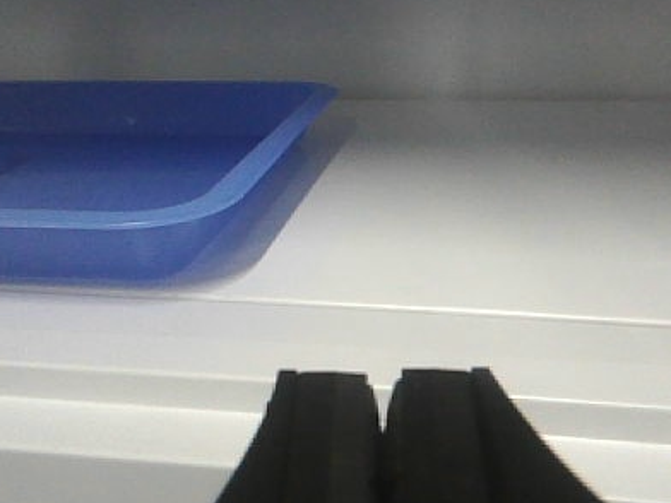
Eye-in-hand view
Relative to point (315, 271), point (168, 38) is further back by 12.9 in.
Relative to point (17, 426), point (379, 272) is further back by 3.0 in.
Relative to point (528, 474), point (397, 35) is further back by 20.5 in.
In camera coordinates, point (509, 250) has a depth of 12.8 in.
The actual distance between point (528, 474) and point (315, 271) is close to 9.0 in.
